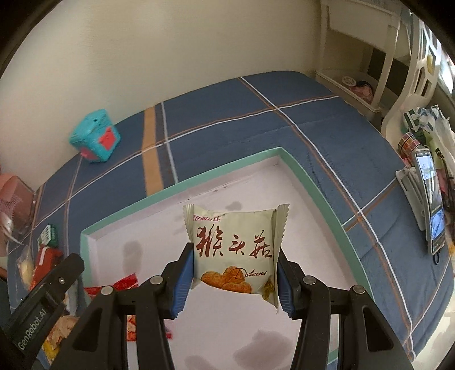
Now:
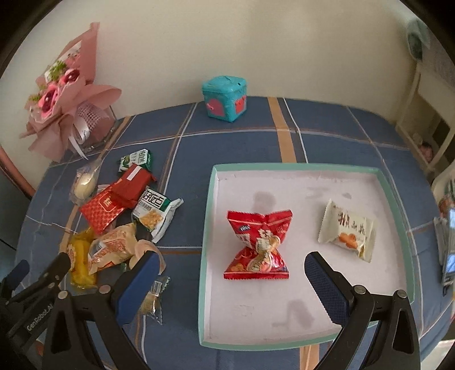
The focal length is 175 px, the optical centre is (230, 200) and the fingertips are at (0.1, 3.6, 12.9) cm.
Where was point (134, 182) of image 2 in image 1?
[45, 266]
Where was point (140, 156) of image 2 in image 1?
[46, 235]
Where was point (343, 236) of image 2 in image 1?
[211, 280]
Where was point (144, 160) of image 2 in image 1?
[49, 237]
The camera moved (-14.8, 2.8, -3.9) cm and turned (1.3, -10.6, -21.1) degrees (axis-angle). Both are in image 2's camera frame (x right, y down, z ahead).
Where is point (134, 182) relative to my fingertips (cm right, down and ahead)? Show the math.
Match in image 1: (45, 266)
Lens distortion: too large to triangulate
Depth ~ 23.7 cm
Right of the camera ~ -14.6 cm
Down from the camera ~ -2.7 cm
Offset = (right, down, depth) - fingertips = (-14.6, -2.7, 23.7) - (0.1, 3.6, 12.9) = (-14.7, -6.3, 10.8) cm
Would closing now pinch that exact spot? no
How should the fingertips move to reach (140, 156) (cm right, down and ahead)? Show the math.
Match in image 1: (46, 235)
Lens distortion: too large to triangulate
Depth ~ 28.7 cm
Right of the camera ~ -16.8 cm
Down from the camera ~ -8.1 cm
Offset = (right, down, depth) - fingertips = (-16.8, -8.1, 28.7) - (0.1, 3.6, 12.9) = (-16.9, -11.7, 15.8) cm
Would closing now pinch that exact spot? no
